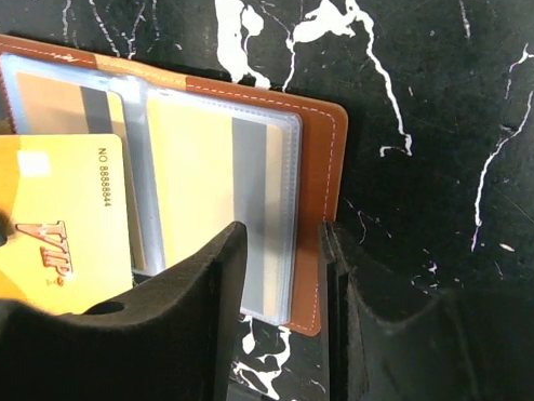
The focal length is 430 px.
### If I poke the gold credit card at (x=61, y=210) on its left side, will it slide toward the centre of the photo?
Yes.

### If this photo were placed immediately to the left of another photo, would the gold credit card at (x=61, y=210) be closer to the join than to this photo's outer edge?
No.

